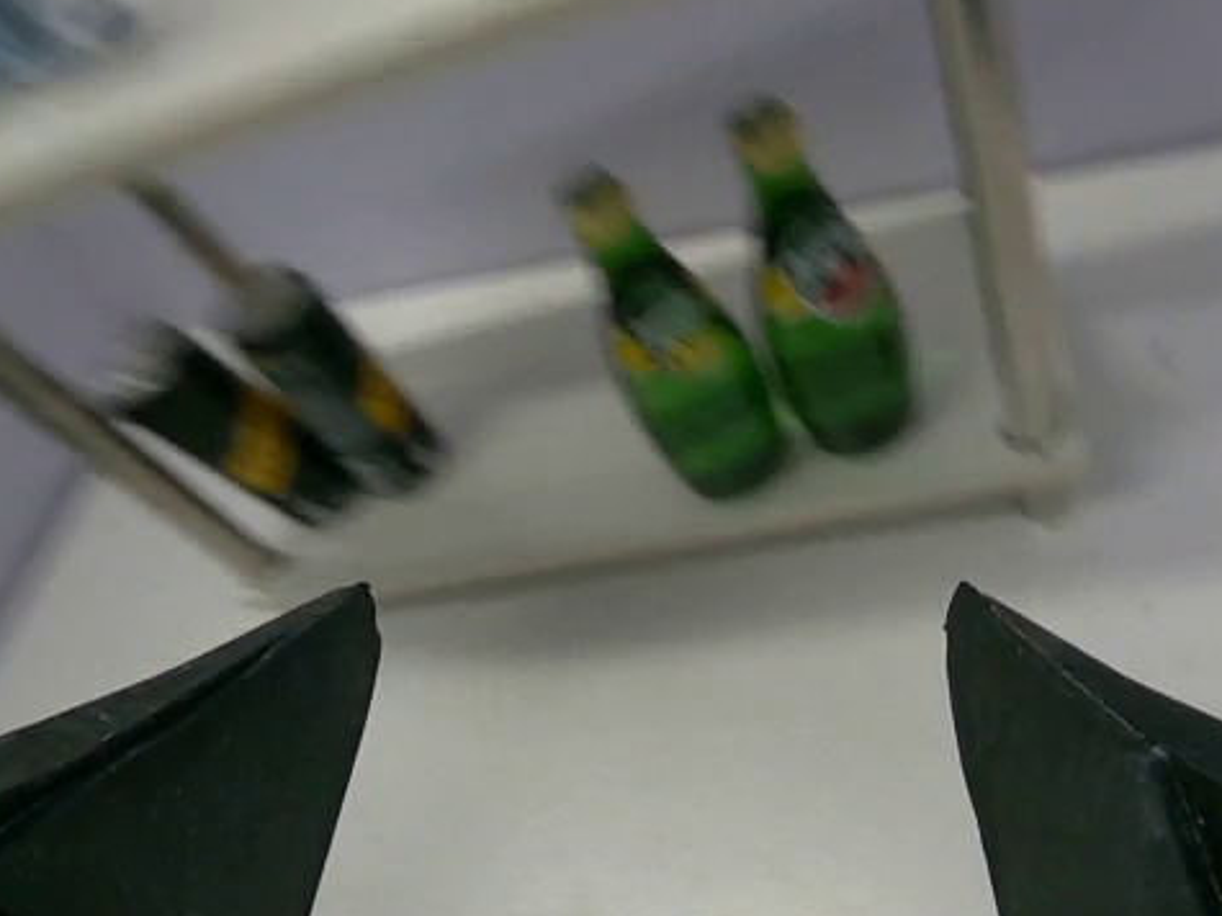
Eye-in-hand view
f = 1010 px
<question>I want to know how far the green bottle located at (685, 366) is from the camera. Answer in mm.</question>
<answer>I'd say 451 millimeters.</answer>
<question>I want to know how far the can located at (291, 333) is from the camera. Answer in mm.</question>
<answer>I'd say 522 millimeters.</answer>
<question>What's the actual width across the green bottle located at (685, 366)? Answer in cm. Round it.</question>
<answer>About 6 centimeters, judging by the image.</answer>
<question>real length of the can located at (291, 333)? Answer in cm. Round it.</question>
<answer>Around 15 centimeters long.</answer>
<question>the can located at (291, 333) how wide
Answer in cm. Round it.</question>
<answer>About 5 centimeters across.</answer>
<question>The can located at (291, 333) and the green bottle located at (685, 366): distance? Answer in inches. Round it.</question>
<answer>~9 inches</answer>
